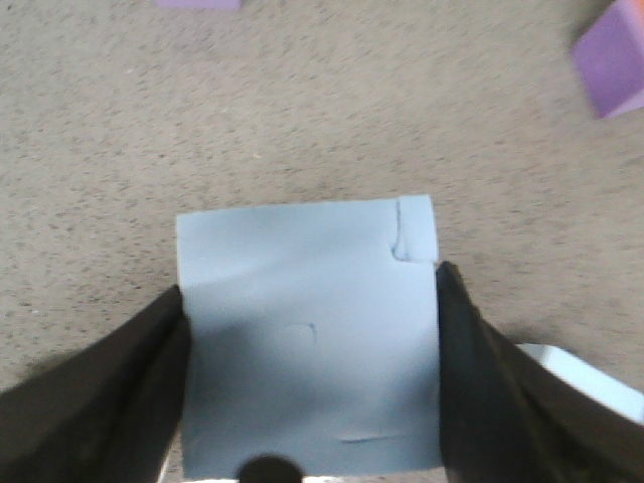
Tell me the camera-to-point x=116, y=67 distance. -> 0.346 m.
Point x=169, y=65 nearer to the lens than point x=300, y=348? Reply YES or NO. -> NO.
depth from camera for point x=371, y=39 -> 0.363 m.
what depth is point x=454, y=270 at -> 0.116 m.
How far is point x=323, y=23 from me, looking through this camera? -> 0.364 m.
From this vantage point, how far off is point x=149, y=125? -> 0.337 m.
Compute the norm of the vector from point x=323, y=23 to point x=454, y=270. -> 0.295 m.
